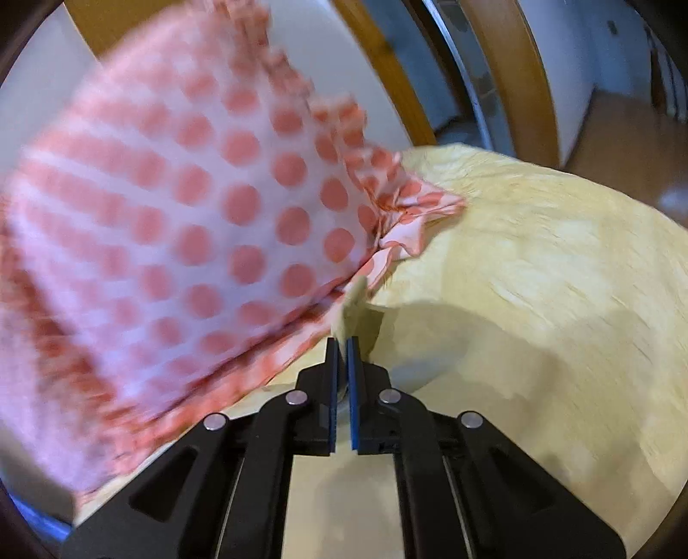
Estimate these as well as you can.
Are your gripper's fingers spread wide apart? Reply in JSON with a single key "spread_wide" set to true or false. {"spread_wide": false}
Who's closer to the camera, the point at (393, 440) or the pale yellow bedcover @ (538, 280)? The point at (393, 440) sits closer.
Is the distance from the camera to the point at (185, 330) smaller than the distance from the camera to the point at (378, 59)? yes
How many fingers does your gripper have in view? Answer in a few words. Two fingers
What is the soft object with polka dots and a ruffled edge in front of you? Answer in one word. Pillow
